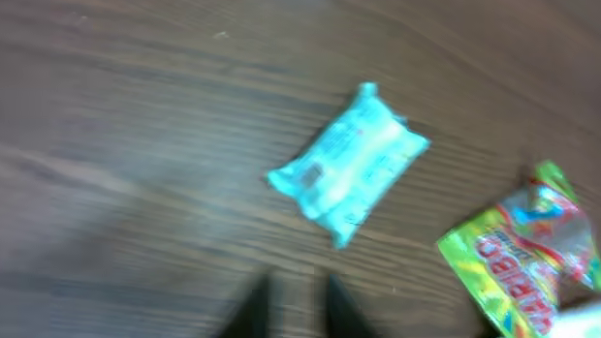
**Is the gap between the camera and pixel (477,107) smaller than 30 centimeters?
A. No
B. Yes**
A

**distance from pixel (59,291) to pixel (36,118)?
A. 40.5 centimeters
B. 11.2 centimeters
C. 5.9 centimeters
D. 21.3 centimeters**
B

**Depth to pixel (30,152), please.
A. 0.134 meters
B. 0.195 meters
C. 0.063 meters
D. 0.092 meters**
B

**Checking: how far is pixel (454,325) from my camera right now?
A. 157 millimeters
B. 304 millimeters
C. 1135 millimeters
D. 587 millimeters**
B

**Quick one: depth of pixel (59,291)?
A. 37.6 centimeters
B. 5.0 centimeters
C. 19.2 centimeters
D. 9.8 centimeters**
C

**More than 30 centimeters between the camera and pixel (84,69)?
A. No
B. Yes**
A

